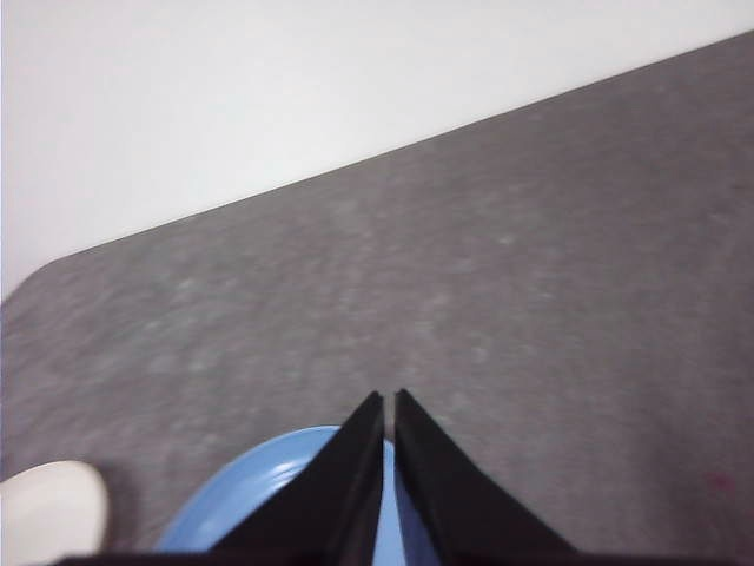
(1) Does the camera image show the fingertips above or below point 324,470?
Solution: Above
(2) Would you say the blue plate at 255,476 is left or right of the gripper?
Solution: Left
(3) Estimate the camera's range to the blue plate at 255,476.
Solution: 37.5 centimeters
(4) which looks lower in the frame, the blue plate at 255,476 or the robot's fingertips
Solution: The blue plate at 255,476
